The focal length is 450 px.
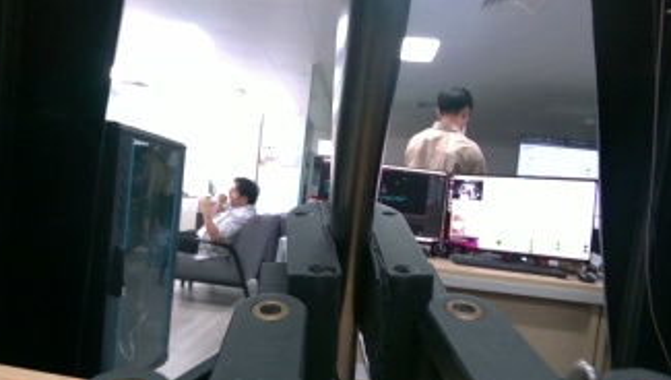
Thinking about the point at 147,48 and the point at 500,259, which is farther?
the point at 147,48

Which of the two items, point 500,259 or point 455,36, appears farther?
point 455,36

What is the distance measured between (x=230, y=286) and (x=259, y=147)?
5.910 feet

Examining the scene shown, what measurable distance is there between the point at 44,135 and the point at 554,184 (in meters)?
2.003

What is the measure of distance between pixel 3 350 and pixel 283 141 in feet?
12.138

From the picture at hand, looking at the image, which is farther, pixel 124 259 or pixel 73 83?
pixel 124 259

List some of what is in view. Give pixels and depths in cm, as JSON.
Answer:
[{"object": "thin flat utensil", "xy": [364, 120], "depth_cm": 7.6}]

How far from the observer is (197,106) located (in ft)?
15.065

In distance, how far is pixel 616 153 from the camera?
1361 mm

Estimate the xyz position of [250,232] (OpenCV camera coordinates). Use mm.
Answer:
(-702, 351, 3657)

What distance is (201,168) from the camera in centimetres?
432.9

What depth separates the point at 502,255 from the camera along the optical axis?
2076 millimetres

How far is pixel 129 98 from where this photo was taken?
4.172 metres

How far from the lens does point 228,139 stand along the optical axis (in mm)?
4669

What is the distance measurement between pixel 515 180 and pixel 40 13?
1.954 m

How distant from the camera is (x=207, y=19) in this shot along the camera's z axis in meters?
4.168

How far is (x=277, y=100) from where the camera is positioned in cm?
490.1

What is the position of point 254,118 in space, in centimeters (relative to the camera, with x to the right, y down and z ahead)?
(-87.8, -76.8, 485.4)
